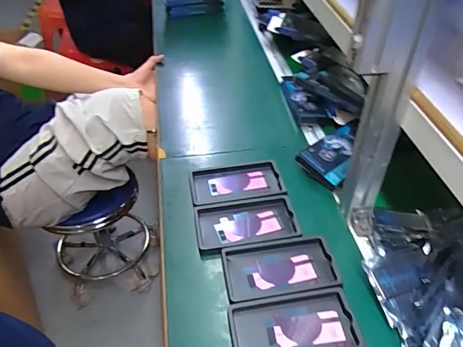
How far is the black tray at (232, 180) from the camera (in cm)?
68.7
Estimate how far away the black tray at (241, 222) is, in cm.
62.3
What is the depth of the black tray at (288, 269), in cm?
56.3
